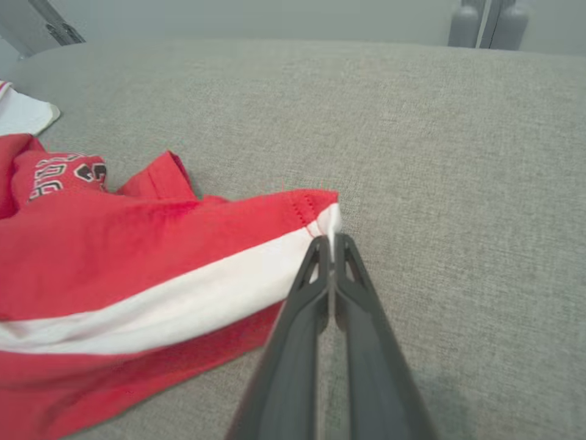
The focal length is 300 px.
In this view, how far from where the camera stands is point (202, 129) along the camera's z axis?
0.23m

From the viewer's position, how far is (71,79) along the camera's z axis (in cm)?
34.5

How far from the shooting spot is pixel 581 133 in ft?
0.51

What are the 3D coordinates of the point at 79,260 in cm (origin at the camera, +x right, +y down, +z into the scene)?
(-9.2, 1.7, 13.7)

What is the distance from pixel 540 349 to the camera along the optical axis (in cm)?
11.4

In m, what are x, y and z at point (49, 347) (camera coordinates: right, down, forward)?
(-0.094, 0.049, 0.122)

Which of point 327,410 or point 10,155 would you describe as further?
point 10,155

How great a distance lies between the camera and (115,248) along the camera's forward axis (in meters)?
0.14

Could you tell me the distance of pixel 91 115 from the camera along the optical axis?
0.943 feet

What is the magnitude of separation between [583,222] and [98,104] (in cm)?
38.0

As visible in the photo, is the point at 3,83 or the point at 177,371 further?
the point at 3,83

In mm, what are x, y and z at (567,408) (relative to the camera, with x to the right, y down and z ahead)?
(105, 73, 103)

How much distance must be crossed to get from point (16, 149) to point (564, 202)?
321mm

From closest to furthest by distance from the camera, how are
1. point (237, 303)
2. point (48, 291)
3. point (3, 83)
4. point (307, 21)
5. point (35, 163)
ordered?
point (237, 303)
point (48, 291)
point (35, 163)
point (3, 83)
point (307, 21)

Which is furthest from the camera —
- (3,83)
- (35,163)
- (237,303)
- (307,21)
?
(307,21)

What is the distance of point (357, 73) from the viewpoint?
0.23 m

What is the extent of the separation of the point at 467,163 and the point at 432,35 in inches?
17.47

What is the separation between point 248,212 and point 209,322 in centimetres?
4.4

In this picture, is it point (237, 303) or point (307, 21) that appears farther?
point (307, 21)

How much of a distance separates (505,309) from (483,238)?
0.113 ft

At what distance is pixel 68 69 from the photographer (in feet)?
1.21

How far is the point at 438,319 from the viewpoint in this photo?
12.9 centimetres
